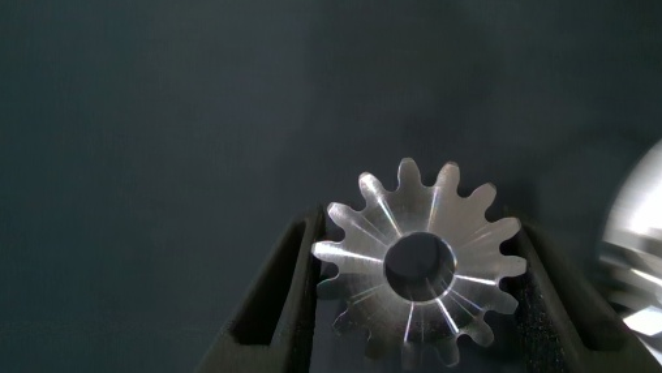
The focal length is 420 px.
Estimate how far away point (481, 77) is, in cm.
17.9
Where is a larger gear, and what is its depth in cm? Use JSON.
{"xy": [420, 311], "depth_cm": 9.6}
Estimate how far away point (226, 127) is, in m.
0.193
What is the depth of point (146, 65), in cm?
19.6
